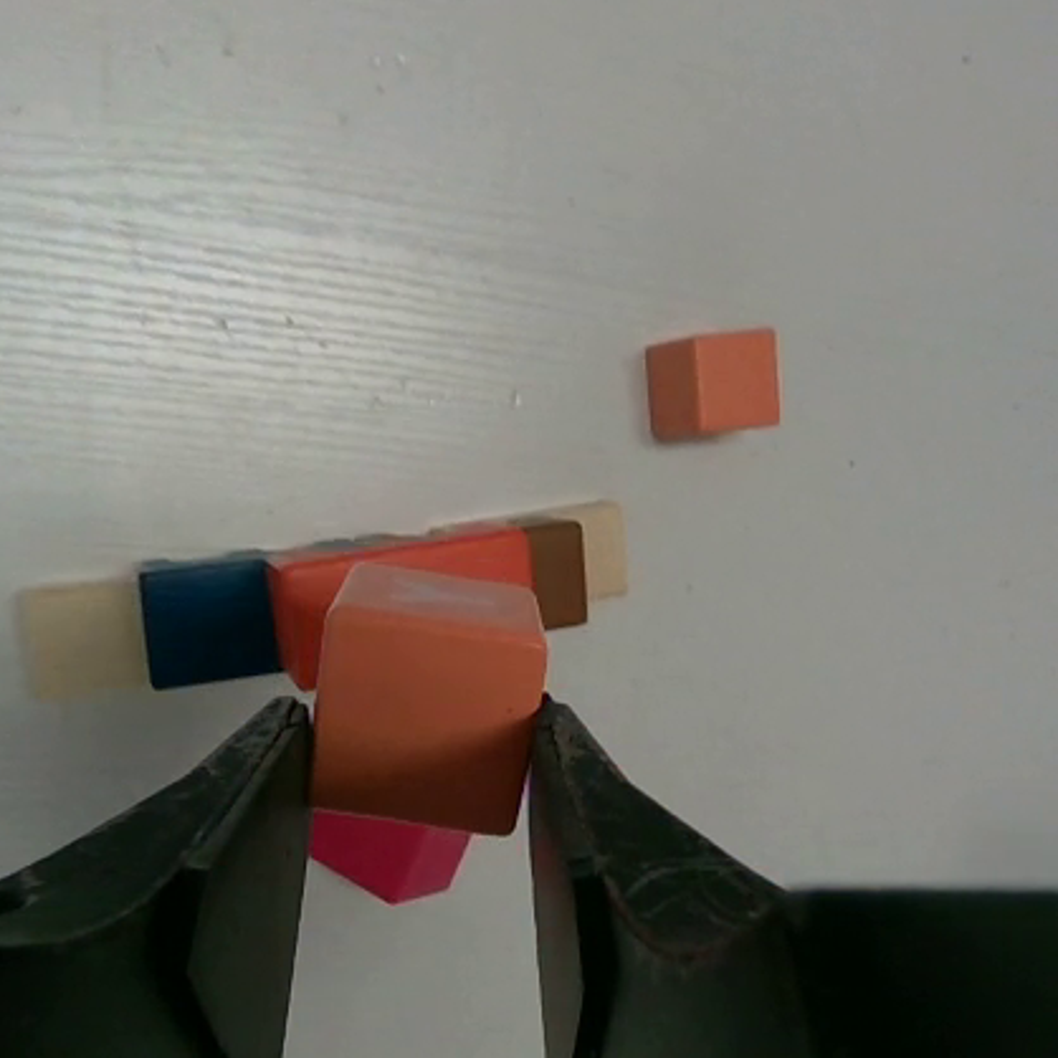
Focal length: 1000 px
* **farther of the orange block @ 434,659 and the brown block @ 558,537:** The brown block.
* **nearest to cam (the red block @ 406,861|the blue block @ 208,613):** The blue block.
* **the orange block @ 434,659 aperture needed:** 3cm.
